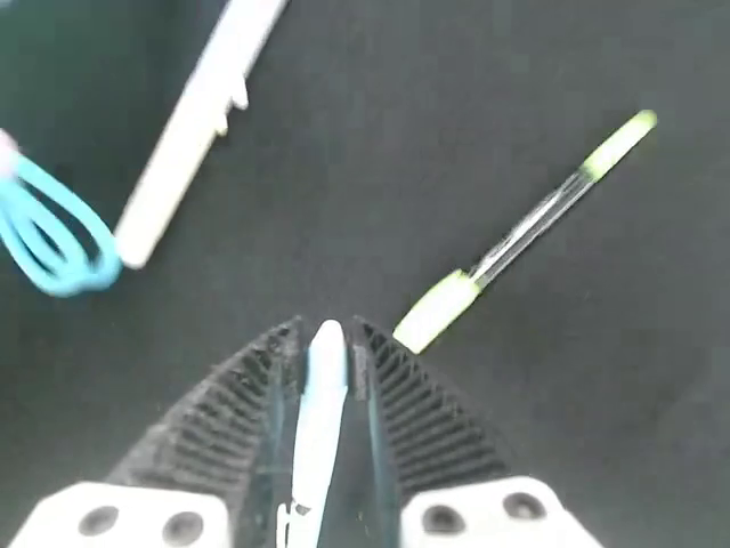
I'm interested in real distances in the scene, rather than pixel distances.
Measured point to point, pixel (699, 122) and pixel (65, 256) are 27.5 cm apart.
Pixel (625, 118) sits 23.1 cm from the camera.
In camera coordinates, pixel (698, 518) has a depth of 27.0 cm.
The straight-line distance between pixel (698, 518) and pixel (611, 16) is 25.3 cm.
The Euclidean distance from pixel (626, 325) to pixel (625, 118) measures 9.7 cm.
